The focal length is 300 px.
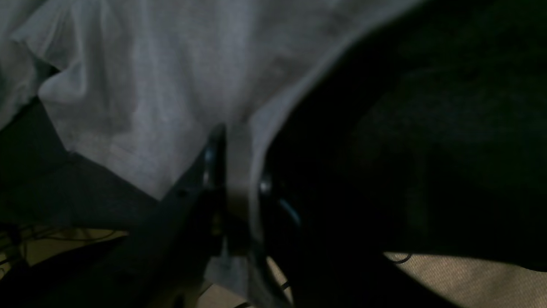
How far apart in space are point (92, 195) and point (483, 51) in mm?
201

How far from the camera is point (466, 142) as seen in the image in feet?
0.275

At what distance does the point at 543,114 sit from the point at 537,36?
0.69 inches

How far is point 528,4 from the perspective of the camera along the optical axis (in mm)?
72

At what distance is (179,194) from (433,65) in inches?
2.98

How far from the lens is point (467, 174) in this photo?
85 millimetres

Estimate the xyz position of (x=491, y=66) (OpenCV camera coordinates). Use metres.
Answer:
(0.051, -0.021, 0.078)

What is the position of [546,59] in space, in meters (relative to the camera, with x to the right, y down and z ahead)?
(0.060, -0.021, 0.073)

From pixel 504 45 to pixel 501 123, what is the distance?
0.018 m

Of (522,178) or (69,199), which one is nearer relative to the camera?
(522,178)

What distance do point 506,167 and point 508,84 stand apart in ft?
0.066

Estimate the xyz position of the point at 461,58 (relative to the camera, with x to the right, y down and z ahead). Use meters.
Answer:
(0.046, -0.024, 0.081)

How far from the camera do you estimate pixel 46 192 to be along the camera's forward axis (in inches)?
8.36

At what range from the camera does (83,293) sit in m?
0.049

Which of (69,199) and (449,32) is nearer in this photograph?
(449,32)

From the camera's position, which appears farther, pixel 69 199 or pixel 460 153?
pixel 69 199

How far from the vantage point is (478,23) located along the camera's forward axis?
0.078m

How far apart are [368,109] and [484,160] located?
1.24 inches

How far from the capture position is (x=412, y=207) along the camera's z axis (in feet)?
0.308

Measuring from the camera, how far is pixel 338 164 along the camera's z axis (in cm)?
9.6

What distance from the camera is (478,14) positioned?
0.253 feet
